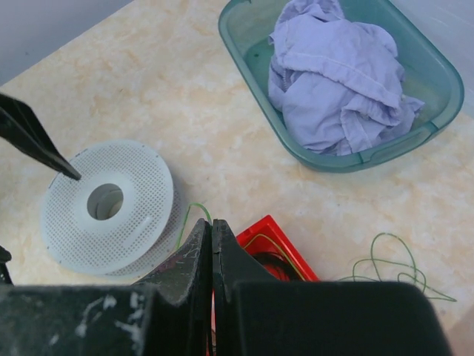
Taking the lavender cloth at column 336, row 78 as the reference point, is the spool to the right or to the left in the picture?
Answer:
Left
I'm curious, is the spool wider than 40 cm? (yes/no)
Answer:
No
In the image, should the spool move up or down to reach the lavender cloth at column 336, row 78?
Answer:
Up
